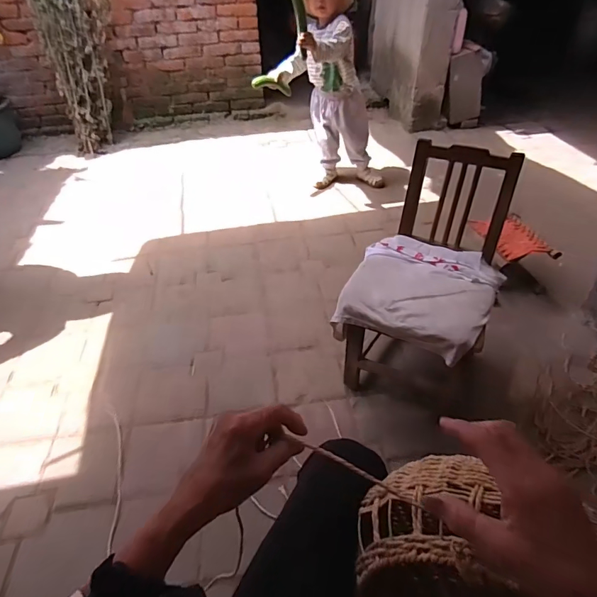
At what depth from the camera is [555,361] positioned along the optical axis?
132.3cm

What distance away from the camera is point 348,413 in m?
1.213

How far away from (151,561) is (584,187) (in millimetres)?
2757

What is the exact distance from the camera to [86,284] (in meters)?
1.714

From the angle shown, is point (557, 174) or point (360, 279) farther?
point (557, 174)

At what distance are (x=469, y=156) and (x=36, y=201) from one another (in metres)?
2.209

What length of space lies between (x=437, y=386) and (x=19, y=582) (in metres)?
1.094

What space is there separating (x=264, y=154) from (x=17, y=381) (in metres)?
1.808

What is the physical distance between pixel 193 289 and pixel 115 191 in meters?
1.048

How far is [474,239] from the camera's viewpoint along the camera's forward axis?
59.57 inches

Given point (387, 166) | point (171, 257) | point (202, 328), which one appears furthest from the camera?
point (387, 166)

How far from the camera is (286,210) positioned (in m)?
2.132

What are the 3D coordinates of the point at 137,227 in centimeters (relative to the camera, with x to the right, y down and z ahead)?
(-77.4, -33.9, 204.6)

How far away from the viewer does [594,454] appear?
3.642 ft

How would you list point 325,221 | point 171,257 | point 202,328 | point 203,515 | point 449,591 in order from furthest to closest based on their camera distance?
1. point 325,221
2. point 171,257
3. point 202,328
4. point 449,591
5. point 203,515

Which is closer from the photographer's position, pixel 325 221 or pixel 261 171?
pixel 325 221

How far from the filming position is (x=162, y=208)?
215.6cm

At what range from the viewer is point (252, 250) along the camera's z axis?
183.6 centimetres

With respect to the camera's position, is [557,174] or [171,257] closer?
[171,257]

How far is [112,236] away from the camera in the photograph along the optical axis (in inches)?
78.11

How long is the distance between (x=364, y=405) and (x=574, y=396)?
0.621m

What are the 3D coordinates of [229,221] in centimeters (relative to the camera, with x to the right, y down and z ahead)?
(-33.0, -36.7, 203.6)

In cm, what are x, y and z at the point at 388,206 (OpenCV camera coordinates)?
(44.3, -44.9, 208.6)
